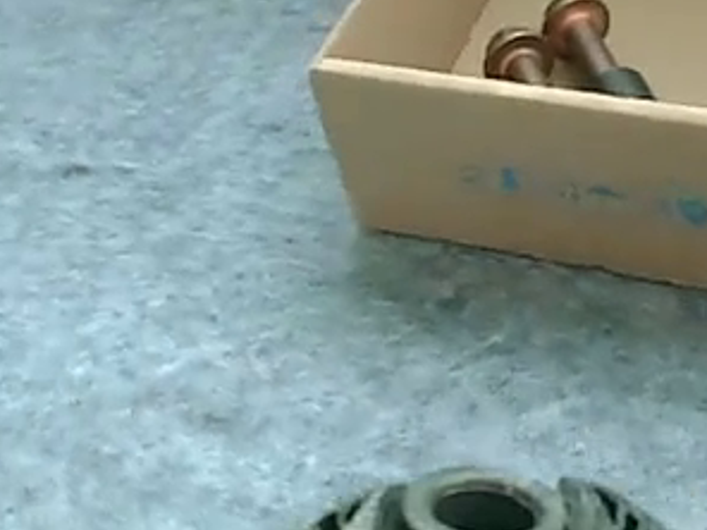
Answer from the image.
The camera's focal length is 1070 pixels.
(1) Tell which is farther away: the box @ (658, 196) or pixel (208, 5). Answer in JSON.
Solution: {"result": "pixel (208, 5)"}
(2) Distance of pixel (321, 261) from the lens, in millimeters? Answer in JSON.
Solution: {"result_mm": 288}
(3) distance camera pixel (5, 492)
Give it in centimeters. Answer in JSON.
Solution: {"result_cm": 26.1}
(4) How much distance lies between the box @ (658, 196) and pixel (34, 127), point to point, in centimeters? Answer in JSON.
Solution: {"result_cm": 20.6}
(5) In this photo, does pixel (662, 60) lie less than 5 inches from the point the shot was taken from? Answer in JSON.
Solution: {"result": false}
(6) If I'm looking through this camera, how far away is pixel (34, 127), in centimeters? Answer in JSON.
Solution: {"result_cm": 35.7}
